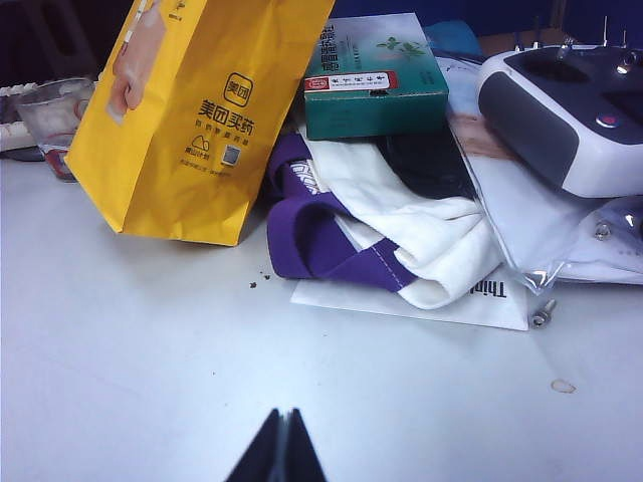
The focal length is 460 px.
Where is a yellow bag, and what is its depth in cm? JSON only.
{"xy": [177, 133], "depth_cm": 30.0}
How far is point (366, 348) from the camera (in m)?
0.271
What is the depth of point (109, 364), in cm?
28.7
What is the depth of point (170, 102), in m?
0.290
